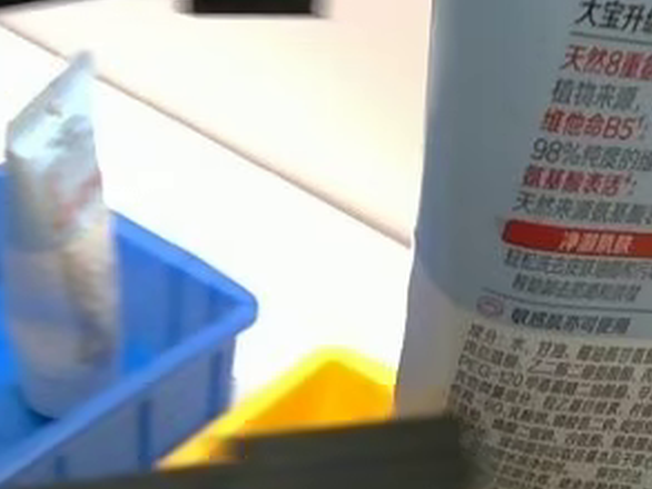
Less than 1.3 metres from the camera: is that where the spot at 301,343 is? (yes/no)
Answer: yes
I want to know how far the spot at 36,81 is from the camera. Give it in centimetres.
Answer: The camera is 72.7 centimetres from the spot at 36,81.
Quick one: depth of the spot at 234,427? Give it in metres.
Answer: The depth is 0.367 metres.
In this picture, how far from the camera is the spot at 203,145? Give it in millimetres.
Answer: Estimated at 685 millimetres.
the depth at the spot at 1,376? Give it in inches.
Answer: Depth: 18.3 inches.
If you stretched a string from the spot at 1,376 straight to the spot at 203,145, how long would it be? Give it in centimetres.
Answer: They're about 27.0 centimetres apart.
